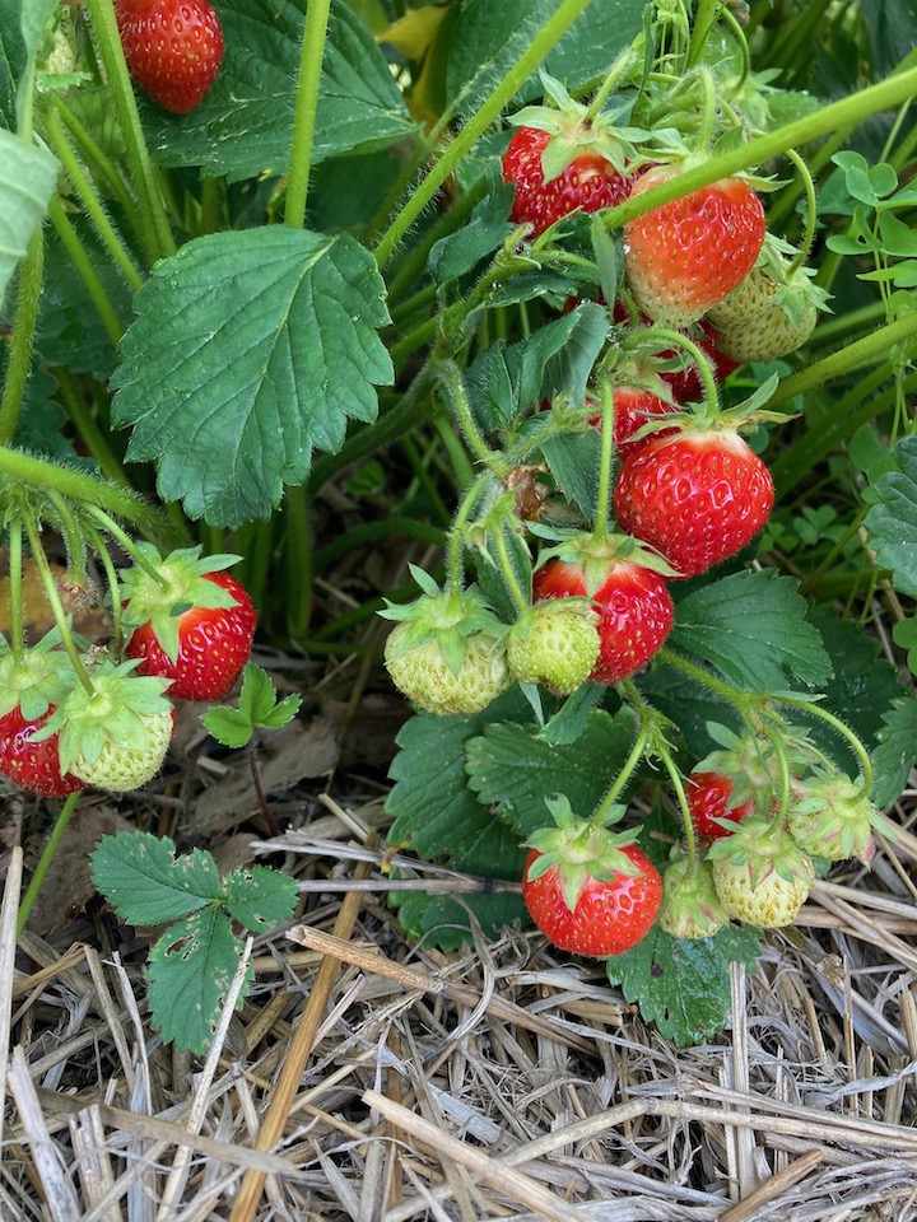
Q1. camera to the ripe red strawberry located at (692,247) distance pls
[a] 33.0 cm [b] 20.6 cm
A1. a

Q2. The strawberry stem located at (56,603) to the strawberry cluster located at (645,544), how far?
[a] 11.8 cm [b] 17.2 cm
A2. a

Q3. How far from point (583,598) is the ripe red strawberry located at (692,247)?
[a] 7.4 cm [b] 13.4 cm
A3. a

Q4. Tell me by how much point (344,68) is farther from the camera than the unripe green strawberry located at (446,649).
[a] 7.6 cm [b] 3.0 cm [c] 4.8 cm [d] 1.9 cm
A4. a

